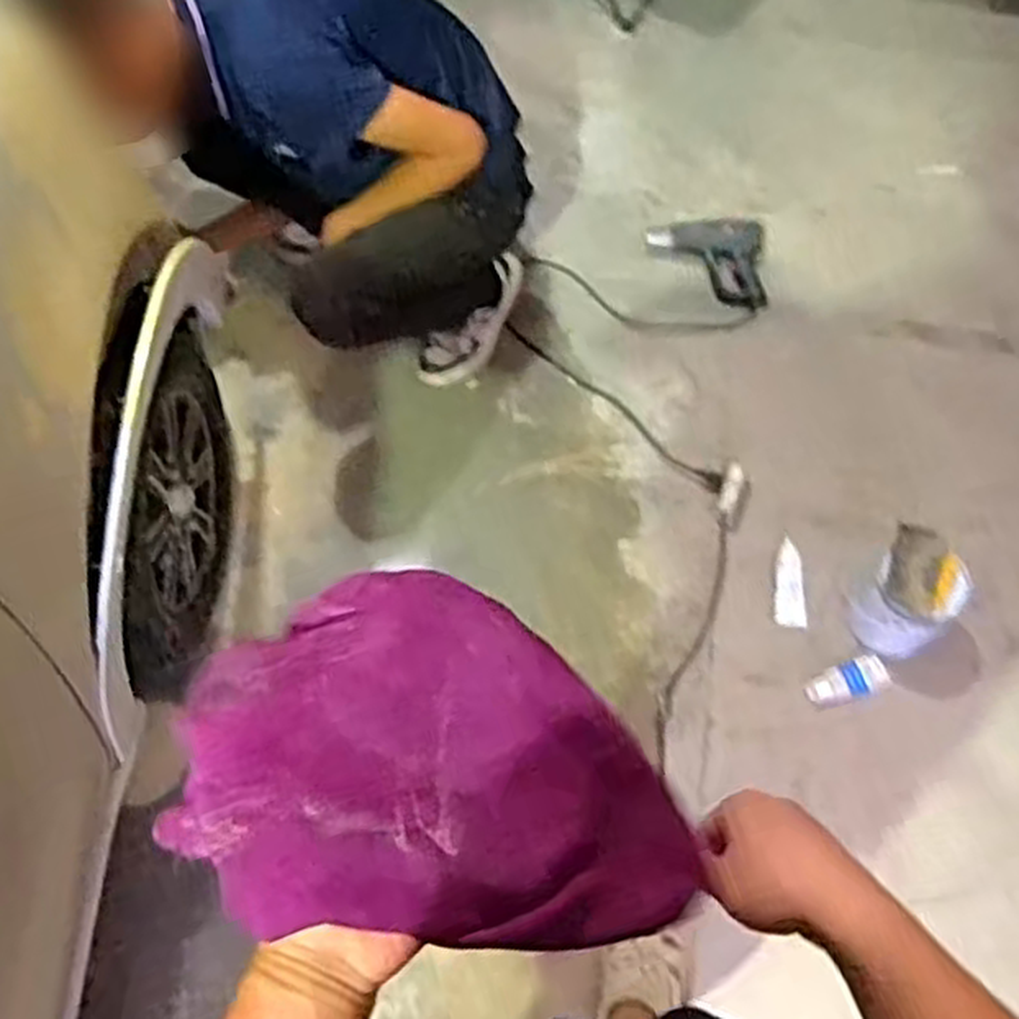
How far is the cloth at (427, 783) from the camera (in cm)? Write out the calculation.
Endpoints: (153, 837), (695, 837)
Real span ~ 28.8 cm
Span in pixels = 695 - 153 = 542 px
Focal length ~ 960 px
Depth = focal length * real span / span in pixels = 960 * 28.8 / 542 = 51.0 cm
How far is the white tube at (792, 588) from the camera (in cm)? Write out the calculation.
Endpoints: (785, 536), (792, 628)
Real span ~ 15.3 cm
Span in pixels = sqrt((792 - 785)**2 + (628 - 536)**2) = 92 px
Depth = focal length * real span / span in pixels = 960 * 15.3 / 92 = 159.7 cm
